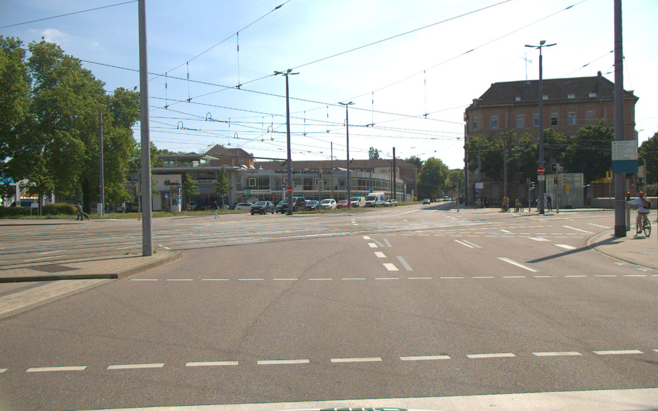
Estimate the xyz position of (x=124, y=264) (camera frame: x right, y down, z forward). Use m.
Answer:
(-4.70, 1.33, 12.41)

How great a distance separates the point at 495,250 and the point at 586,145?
66823 mm

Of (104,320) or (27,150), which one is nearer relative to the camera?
(104,320)

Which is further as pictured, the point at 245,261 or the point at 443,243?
the point at 443,243

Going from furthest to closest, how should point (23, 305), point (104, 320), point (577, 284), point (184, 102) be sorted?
point (184, 102) > point (577, 284) > point (23, 305) > point (104, 320)

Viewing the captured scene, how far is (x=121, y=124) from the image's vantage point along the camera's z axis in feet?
252

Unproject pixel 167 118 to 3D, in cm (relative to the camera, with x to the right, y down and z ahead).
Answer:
(-800, -382, 2655)

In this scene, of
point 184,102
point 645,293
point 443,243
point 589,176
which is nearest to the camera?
point 645,293

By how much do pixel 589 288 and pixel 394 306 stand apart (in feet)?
13.9

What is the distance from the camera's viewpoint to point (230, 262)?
45.7 feet

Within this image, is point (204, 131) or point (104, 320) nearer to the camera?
point (104, 320)

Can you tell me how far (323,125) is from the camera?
30344 mm

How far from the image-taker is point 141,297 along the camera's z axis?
8882mm

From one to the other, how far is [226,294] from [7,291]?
389 cm

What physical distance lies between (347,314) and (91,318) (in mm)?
3403

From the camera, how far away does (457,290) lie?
981 centimetres

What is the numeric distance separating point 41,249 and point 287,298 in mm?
13506

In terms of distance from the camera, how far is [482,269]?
1291 cm

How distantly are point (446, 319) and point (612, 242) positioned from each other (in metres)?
15.2

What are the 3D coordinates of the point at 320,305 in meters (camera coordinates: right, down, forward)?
(-0.20, 1.48, 8.31)

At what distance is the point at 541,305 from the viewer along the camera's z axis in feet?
27.5

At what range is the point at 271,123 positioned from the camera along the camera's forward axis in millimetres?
37678

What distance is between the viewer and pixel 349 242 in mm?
20107
